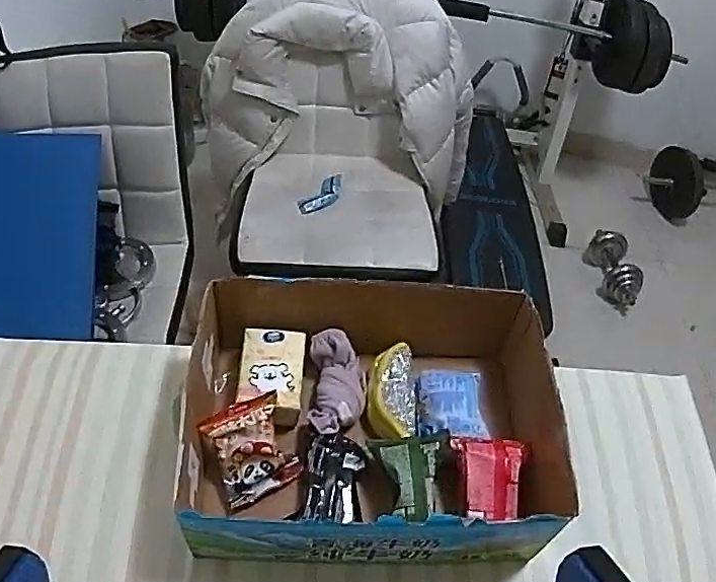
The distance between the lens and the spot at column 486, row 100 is 218.3 cm.
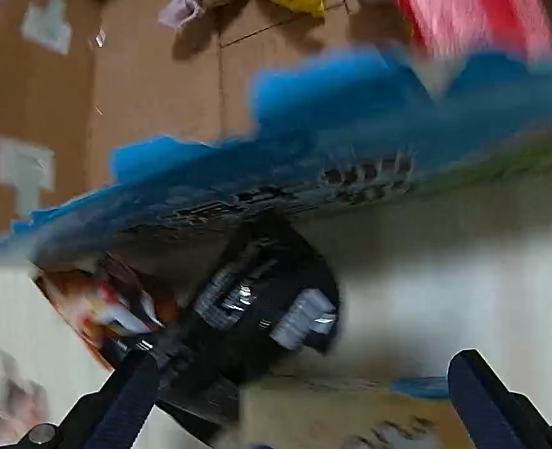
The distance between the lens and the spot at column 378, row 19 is 17.9 cm.
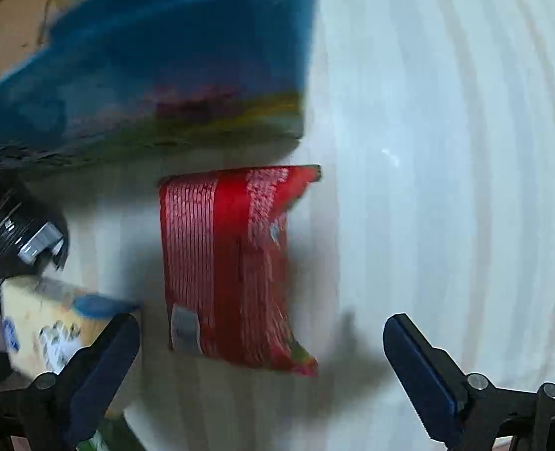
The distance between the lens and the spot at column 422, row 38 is 14.3 cm.
